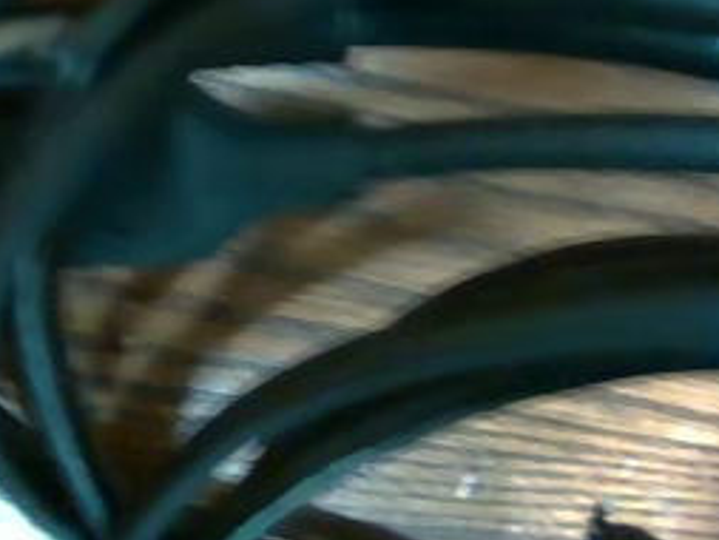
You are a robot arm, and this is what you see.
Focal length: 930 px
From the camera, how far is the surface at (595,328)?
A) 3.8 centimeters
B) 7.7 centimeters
B
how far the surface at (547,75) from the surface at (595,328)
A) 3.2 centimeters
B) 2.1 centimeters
A
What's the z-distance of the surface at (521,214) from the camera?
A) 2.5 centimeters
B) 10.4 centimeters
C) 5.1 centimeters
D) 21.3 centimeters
B
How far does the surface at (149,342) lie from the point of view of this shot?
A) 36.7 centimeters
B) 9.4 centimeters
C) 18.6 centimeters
B
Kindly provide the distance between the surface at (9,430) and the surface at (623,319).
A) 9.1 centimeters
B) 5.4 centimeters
B
